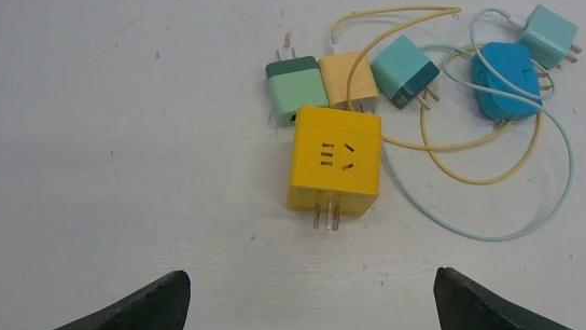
Would a gripper starting at the right edge of the image have more or less risk of hitting the plug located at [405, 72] than one at the left edge? Answer in JSON.
Answer: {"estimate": "more"}
Turn the image upside down: which of the plug or the yellow cube adapter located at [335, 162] would now appear higher? Answer in JSON.
Answer: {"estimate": "the yellow cube adapter"}
If the image is covered over from the bottom upward, is the plug hidden before the yellow cube adapter? Answer in JSON.
Answer: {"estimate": "no"}
